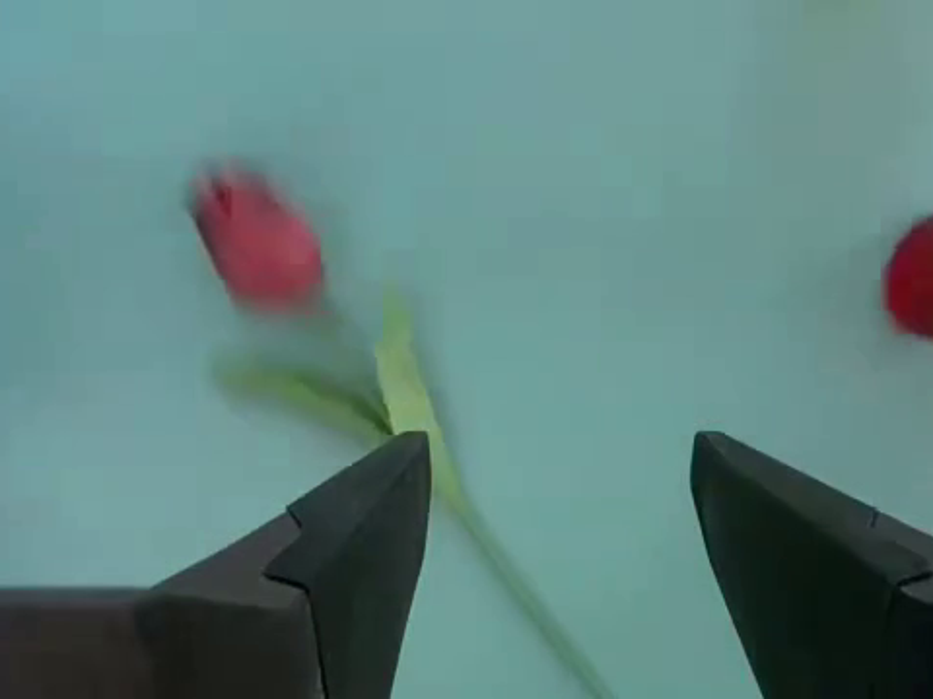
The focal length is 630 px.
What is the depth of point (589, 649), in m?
0.306
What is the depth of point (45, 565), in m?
0.239
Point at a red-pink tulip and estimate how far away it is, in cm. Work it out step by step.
Position in the image: (255, 237)
Edges: (218, 172), (301, 311)
Size in the image = √((301 - 218)² + (311 - 172)²) = 162 px
Physical size ≈ 5.7 cm
Depth = focal length × physical size / size in the image = 630 × 5.7 / 162 = 22.2 cm
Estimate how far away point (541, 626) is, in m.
0.296
